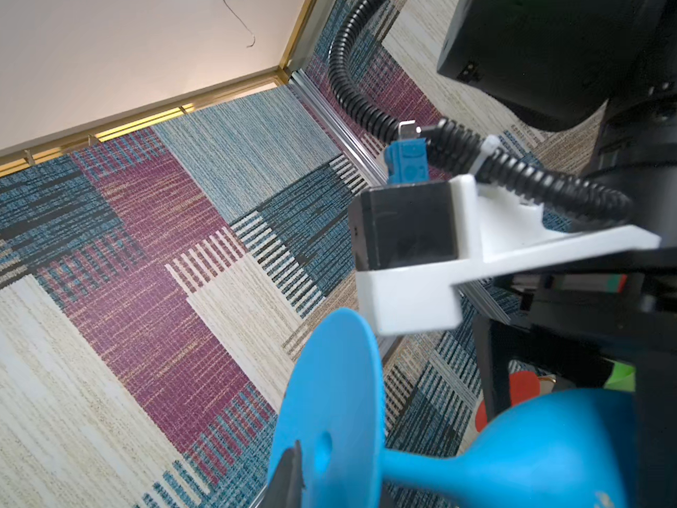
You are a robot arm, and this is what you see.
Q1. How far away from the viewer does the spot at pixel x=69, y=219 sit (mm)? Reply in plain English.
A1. The spot at pixel x=69, y=219 is at a depth of 495 mm.

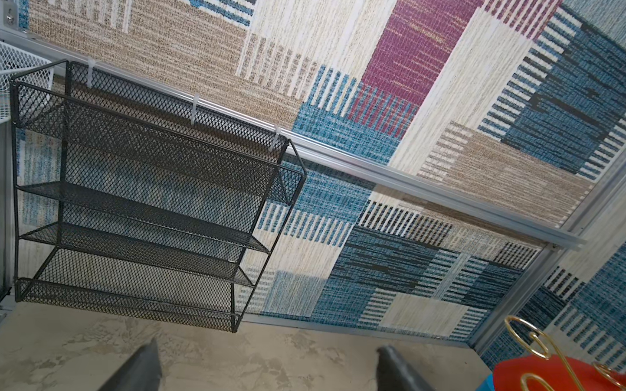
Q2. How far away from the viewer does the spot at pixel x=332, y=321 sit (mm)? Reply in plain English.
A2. The spot at pixel x=332, y=321 is at a depth of 768 mm.

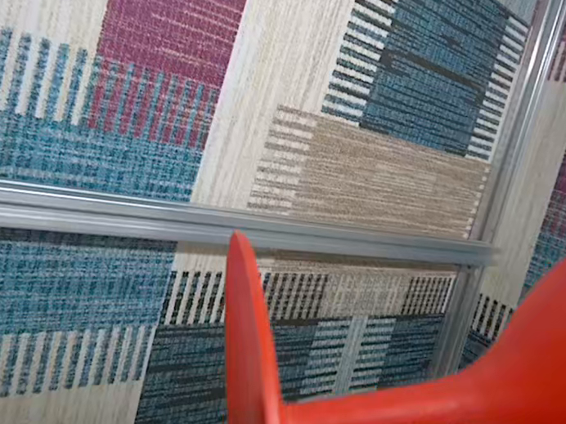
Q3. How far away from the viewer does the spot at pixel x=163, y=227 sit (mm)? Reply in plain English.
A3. The spot at pixel x=163, y=227 is at a depth of 514 mm.

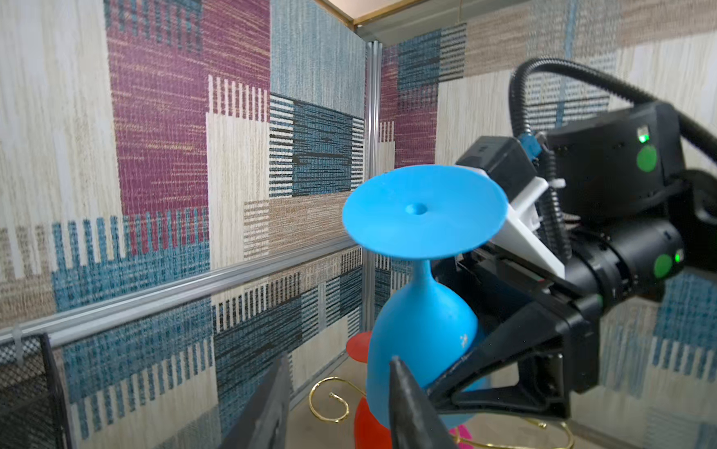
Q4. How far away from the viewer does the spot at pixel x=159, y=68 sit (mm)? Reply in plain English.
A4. The spot at pixel x=159, y=68 is at a depth of 394 mm.

